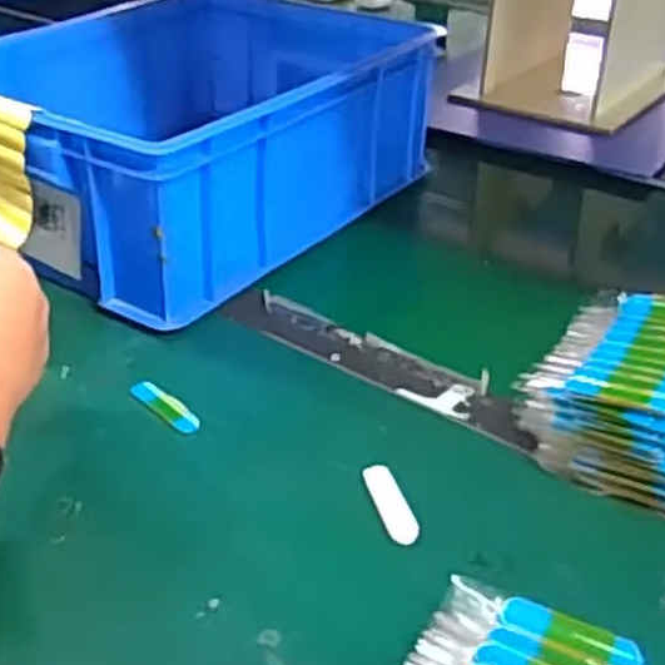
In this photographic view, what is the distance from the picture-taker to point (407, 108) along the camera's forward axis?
2.913 feet

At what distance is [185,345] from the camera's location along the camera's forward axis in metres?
0.692

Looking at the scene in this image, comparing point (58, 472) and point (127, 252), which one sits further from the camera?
point (127, 252)

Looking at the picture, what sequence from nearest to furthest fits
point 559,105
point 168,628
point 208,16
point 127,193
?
point 168,628
point 127,193
point 208,16
point 559,105

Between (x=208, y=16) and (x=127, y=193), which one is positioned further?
(x=208, y=16)

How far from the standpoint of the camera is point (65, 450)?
585mm

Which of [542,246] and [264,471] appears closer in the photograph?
[264,471]

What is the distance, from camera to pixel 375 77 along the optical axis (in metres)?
0.821

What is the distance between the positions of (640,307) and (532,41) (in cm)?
64.9

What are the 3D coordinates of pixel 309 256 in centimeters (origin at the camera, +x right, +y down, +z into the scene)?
(-2.0, -6.8, 86.1)

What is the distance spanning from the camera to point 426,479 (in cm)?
57.1

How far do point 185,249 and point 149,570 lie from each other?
253 millimetres

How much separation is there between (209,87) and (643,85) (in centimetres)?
52.6

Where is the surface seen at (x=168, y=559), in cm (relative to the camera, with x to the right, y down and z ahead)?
(-8.8, 12.1, 52.2)

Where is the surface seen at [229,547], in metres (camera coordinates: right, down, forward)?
(-0.056, 0.117, 0.530)

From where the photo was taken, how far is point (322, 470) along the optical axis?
57.7cm

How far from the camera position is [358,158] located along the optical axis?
2.796 ft

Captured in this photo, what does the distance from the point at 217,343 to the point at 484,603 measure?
0.995 ft

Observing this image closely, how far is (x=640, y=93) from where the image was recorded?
1159 mm

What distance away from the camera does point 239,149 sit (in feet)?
2.260

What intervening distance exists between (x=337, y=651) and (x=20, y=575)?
170 millimetres

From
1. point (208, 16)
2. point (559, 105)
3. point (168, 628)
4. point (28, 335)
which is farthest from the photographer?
point (559, 105)

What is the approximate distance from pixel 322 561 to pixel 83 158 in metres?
0.327
